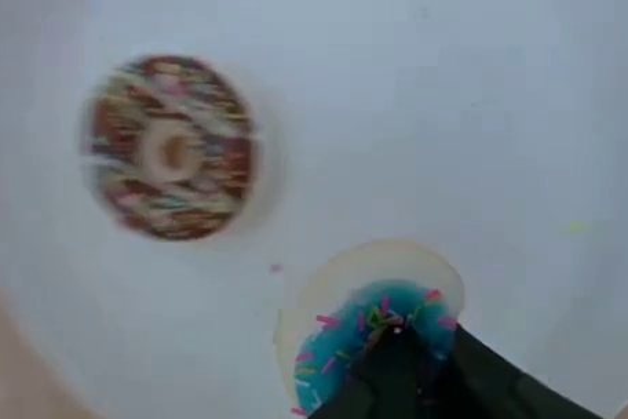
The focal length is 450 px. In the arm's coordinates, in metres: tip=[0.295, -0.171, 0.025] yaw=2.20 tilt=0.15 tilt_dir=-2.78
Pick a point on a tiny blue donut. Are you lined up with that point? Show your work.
Tiny blue donut: pixel (361, 331)
Where the gripper would land: (405, 296)
Gap right in the image ~ -0.013 m
Gap up in the image ~ 0.004 m
Image right, in the arm's axes = (cos(yaw), sin(yaw)) = (cos(2.20), sin(2.20)) = (-0.589, 0.808)
Image up, in the arm's axes = (-sin(yaw), cos(yaw)) = (-0.808, -0.589)
Move = gap right * image right + gap up * image up = -0.013 * (-0.589, 0.808) + 0.004 * (-0.808, -0.589) = (0.004, -0.013) m
New position = tip + move = (0.295, -0.171) + (0.004, -0.013) = (0.299, -0.184) m
Distance to move = sqrt(0.004**2 + (-0.013)**2) = 0.014 m
Lined up (within 0.02 m)? 0.014 < 0.02, so yes
